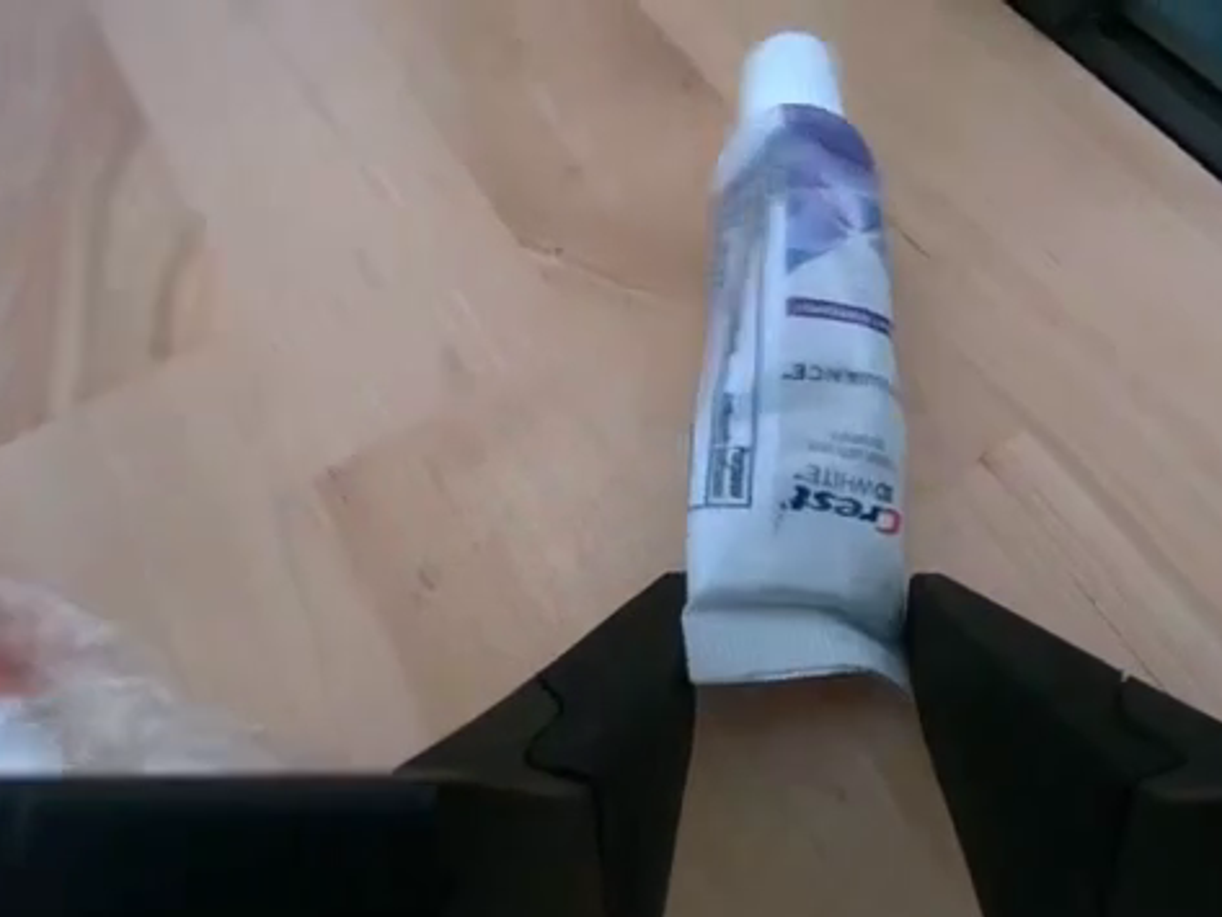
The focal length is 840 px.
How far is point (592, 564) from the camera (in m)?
0.116
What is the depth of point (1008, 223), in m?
0.135
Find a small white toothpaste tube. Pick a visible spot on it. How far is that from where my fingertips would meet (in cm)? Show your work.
Where the fingertips would meet: pixel (807, 620), depth ≈ 11.0 cm
Small white toothpaste tube: pixel (802, 437), depth ≈ 9.8 cm
Ahead = object depth - fingertip depth = 9.8 - 11.0 = -1.2 cm
Right of the fingertips ≈ -0.2 cm
Down from the fingertips ≈ -2.3 cm
Straight-line distance = sqrt(ahead^2 + right^2 + down^2) = sqrt((-1.2)^2 + (-0.2)^2 + (-2.3)^2) = 2.6 cm
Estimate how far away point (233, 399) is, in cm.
13.1
